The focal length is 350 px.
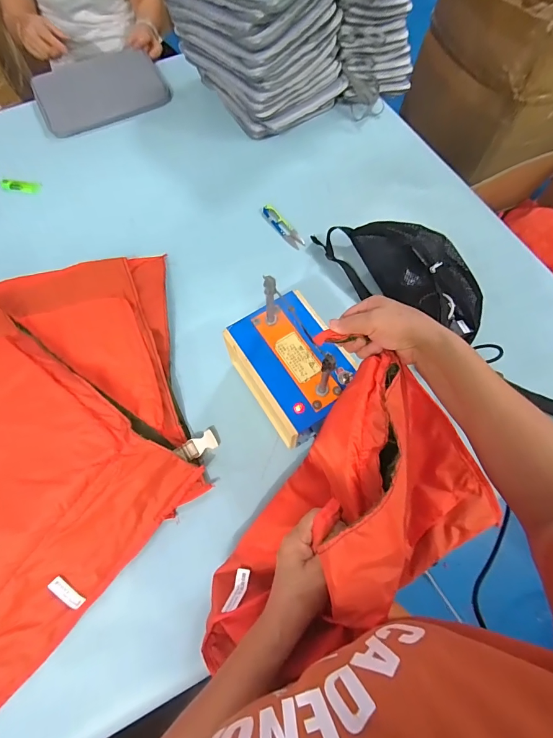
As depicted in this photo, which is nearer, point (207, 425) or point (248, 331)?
point (248, 331)

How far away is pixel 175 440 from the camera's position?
526mm

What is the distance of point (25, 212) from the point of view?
0.712 metres

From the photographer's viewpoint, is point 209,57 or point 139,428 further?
point 209,57

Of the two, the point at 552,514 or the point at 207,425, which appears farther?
the point at 207,425

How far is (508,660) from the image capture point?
0.196m

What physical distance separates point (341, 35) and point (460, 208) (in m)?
0.409

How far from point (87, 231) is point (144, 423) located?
0.459 metres

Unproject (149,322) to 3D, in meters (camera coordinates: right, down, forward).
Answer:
(-0.215, -0.078, 0.597)

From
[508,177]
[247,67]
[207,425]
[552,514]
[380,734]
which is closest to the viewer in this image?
[380,734]

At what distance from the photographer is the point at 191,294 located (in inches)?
25.21

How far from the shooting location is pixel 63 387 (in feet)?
1.597

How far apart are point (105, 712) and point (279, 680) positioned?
1.022ft

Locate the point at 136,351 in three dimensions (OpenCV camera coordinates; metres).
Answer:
(-0.218, -0.027, 0.553)

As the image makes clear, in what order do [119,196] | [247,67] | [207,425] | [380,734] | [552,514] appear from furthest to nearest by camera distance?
1. [119,196]
2. [247,67]
3. [207,425]
4. [552,514]
5. [380,734]

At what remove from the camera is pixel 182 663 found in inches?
18.10

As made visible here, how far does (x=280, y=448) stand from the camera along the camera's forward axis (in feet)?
1.780

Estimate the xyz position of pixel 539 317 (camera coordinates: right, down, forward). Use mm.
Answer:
(466, -91, 628)

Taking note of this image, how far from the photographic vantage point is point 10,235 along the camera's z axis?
69.6cm

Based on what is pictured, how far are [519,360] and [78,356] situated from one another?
0.754 meters

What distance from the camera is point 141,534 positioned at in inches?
18.85

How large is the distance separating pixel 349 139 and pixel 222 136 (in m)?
0.278

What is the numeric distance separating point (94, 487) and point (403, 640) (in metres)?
0.386
